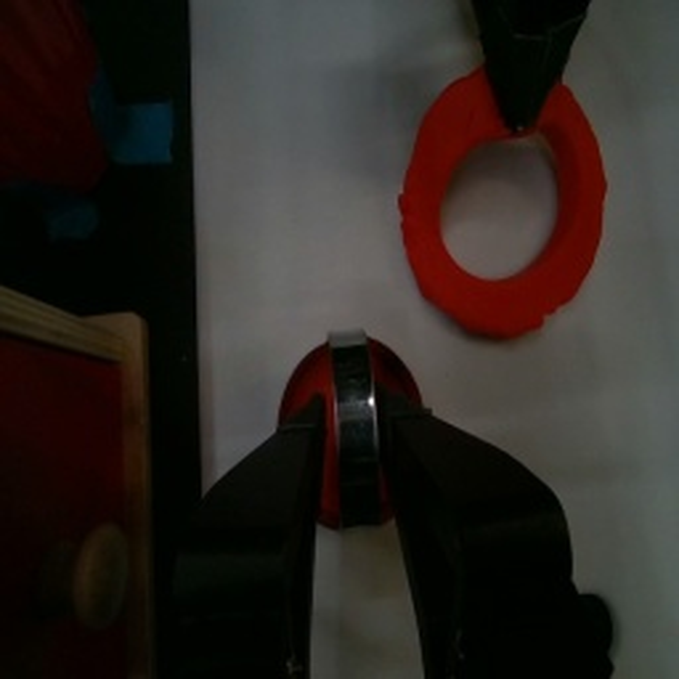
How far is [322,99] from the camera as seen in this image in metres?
0.216

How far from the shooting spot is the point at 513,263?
0.685 ft

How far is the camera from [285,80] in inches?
8.52

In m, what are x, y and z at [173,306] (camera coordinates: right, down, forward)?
(-0.082, -0.013, 0.204)

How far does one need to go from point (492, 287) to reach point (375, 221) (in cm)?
6.2

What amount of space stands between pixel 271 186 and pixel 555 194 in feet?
0.477

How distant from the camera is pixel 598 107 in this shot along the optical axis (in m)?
0.217

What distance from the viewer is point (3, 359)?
0.115 meters

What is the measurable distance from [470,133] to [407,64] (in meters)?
0.049

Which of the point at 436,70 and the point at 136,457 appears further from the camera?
the point at 436,70

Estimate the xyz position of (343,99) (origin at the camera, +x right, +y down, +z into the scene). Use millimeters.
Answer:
(2, -95, 216)

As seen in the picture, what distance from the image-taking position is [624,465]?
201mm

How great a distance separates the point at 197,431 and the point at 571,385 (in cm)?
18.3

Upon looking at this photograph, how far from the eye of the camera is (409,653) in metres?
0.191

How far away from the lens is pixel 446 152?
198 mm

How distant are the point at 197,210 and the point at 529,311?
0.166 m

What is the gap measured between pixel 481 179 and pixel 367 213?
2.37 inches

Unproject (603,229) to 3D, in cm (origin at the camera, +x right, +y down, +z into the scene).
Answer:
(13.5, -4.4, 21.1)

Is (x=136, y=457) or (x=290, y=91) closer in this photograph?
(x=136, y=457)

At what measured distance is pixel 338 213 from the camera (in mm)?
210
